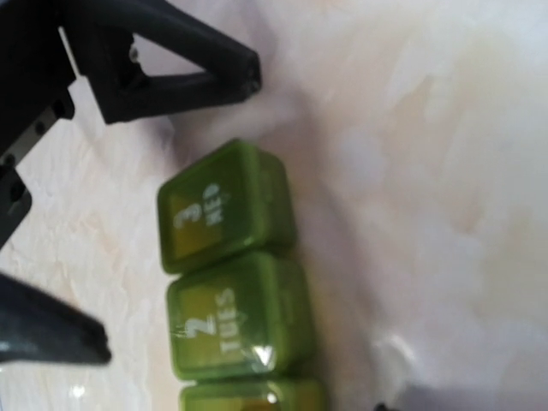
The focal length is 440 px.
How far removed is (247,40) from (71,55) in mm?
68

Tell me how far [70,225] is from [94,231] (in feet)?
0.122

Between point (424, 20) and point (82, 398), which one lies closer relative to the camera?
point (424, 20)

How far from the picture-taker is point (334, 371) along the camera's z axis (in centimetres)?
10.8

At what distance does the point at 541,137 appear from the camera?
0.081m

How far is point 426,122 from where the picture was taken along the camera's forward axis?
10.0 centimetres

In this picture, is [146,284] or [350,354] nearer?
[350,354]

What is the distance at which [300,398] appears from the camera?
0.095 metres

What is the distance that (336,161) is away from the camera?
0.117m

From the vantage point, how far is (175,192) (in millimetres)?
123

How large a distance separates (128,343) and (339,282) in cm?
11.3

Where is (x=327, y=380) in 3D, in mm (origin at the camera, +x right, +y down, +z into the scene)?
(15, 46, 109)

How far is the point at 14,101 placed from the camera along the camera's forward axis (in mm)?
133

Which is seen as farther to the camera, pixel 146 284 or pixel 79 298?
pixel 79 298

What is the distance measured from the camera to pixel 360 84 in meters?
0.115

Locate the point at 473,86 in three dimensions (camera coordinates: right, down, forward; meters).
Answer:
(0.047, -0.027, 0.092)

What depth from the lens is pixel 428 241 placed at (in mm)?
96

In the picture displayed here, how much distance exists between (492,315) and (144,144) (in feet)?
0.523

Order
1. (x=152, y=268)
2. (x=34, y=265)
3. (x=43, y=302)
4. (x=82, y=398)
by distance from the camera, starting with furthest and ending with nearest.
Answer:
(x=34, y=265) → (x=82, y=398) → (x=152, y=268) → (x=43, y=302)

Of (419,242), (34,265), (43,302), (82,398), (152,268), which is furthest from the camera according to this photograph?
(34,265)

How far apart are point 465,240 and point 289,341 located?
0.146ft

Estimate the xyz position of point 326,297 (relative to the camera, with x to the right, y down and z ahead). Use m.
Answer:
(0.015, 0.024, 0.113)

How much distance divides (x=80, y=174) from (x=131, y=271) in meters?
0.091
